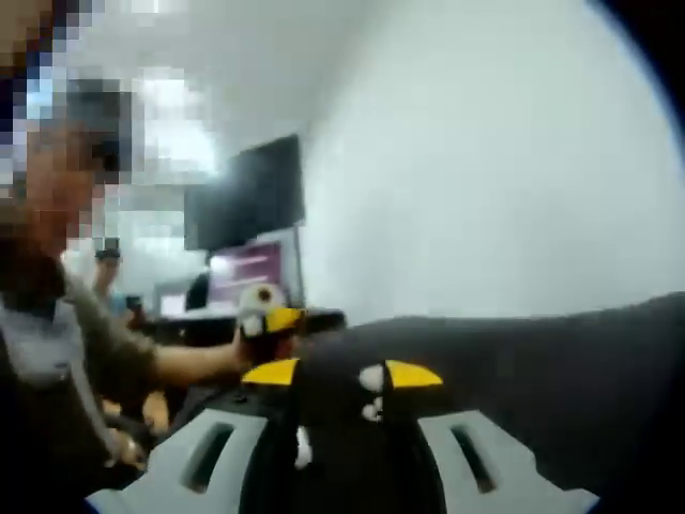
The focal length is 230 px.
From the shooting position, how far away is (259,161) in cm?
79.5

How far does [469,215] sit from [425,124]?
364 mm

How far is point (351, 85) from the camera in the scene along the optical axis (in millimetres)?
1069

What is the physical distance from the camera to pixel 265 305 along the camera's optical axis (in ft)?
1.12

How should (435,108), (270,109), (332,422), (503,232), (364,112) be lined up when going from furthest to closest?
1. (270,109)
2. (364,112)
3. (435,108)
4. (503,232)
5. (332,422)

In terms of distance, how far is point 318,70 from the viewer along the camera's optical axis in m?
1.22

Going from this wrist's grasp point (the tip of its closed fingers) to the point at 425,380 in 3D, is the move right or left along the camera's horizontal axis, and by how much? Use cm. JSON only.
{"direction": "right", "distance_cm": 2.3}

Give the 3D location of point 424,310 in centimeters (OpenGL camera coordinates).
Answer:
(29.3, -19.1, -77.8)

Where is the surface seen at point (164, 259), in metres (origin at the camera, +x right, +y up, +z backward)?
(-2.006, -0.024, -1.952)

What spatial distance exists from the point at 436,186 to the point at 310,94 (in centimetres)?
142.1

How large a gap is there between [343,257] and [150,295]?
221.9 centimetres

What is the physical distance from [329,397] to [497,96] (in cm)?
74.1

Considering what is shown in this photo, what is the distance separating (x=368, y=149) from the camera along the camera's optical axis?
39.36 inches

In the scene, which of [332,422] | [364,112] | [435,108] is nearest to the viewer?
[332,422]

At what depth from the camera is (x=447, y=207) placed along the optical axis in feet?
2.10

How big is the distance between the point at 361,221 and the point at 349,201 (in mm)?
160

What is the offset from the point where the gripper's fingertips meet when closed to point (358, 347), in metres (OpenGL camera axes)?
(0.022, -0.157, -0.379)

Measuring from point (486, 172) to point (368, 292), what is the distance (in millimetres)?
797

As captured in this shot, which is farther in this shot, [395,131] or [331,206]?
[331,206]

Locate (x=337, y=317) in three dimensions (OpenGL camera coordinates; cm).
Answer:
(-4.1, -38.1, -140.9)

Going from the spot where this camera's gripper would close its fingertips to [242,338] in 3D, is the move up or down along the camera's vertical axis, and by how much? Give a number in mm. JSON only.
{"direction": "down", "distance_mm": 71}

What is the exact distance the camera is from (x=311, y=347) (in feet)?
1.81

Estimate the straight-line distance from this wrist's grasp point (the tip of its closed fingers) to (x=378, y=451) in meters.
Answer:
0.11

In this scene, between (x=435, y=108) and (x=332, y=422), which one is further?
(x=435, y=108)

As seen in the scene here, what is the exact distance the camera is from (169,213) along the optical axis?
2053 mm

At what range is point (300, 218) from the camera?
751 mm
